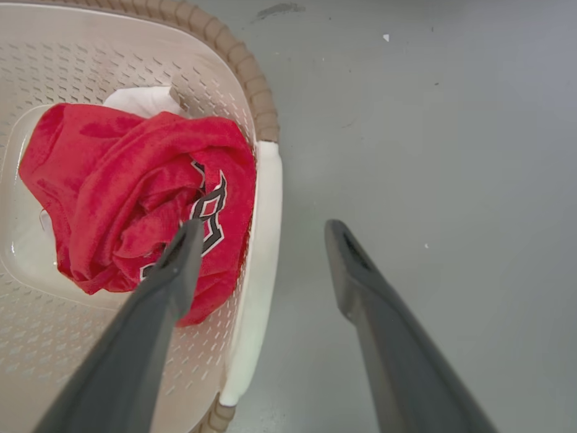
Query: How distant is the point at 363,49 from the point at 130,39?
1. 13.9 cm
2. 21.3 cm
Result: 2.
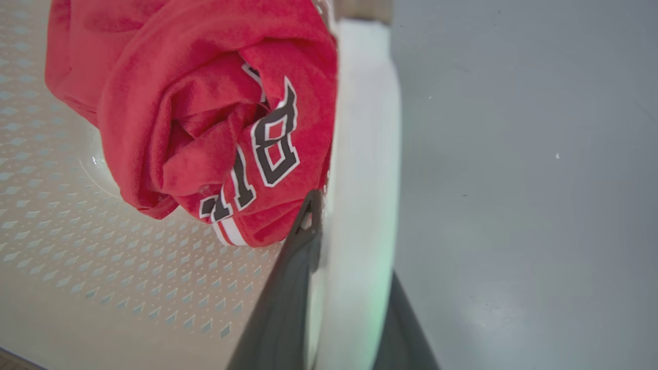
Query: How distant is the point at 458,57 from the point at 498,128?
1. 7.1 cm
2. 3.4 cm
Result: 1.
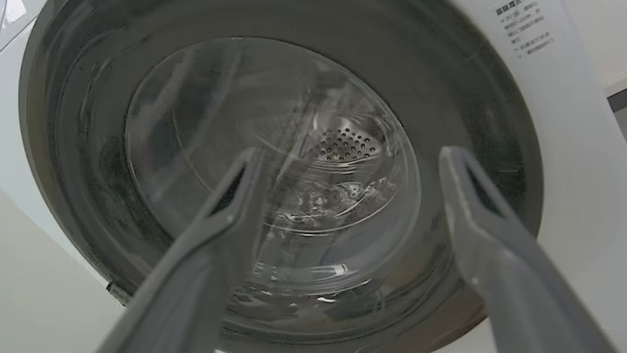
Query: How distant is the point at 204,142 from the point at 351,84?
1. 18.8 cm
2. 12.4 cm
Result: 1.
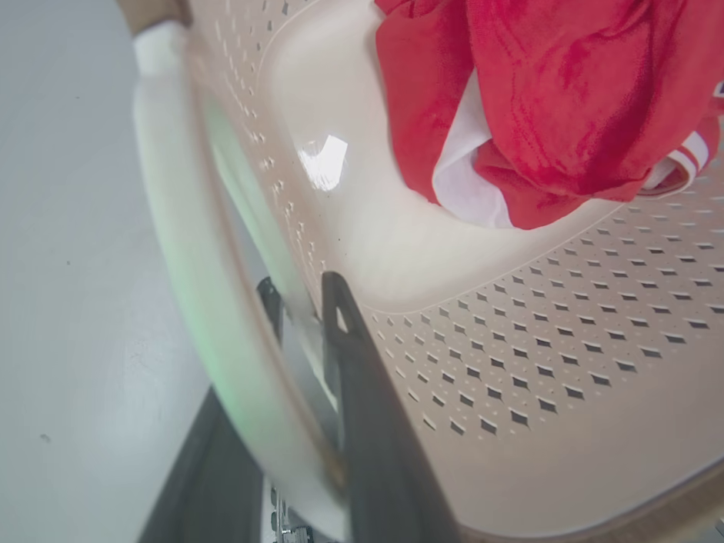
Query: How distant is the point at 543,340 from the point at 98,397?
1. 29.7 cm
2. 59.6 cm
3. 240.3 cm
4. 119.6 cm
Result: 1.
